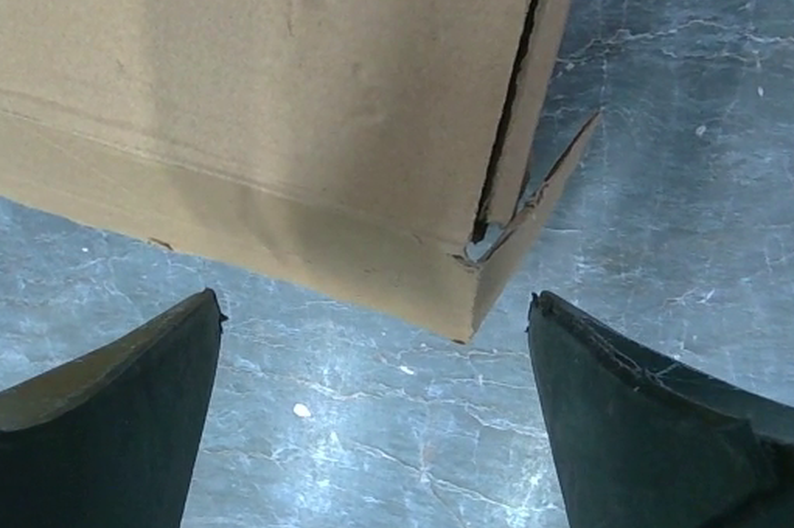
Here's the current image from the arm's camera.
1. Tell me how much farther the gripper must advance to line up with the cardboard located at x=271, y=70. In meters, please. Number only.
0.025
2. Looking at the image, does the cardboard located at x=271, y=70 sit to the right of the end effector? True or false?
false
